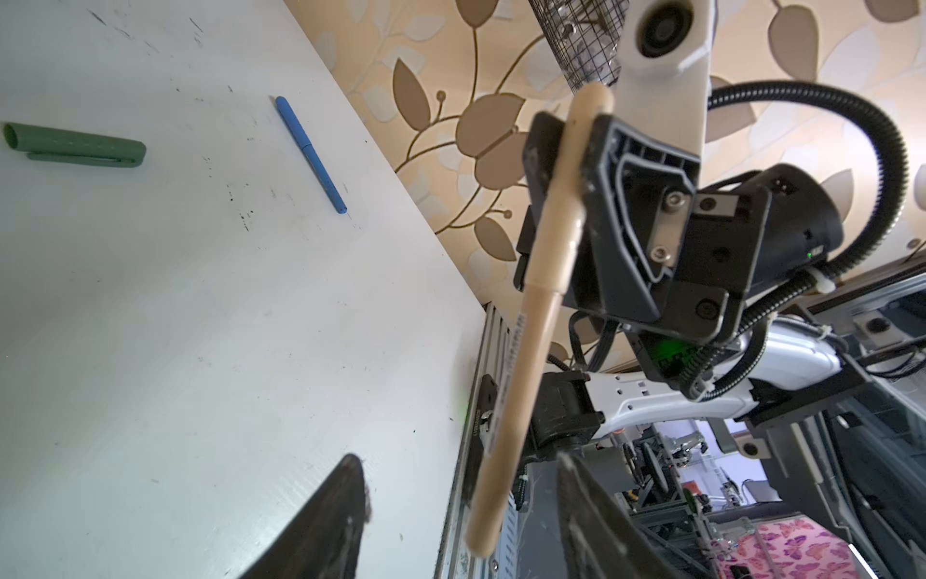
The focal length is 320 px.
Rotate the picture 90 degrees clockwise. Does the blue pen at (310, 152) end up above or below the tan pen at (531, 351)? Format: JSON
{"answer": "above"}
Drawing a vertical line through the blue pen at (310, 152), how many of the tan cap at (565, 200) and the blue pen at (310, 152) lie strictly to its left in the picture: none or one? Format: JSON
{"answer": "none"}
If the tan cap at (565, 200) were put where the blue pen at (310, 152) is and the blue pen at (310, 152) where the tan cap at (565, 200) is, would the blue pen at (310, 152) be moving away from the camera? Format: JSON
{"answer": "no"}
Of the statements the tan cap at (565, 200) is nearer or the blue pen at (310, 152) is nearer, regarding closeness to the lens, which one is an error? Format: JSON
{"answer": "the blue pen is nearer"}
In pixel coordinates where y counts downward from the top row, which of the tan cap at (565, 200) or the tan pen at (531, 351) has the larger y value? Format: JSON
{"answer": "the tan pen"}
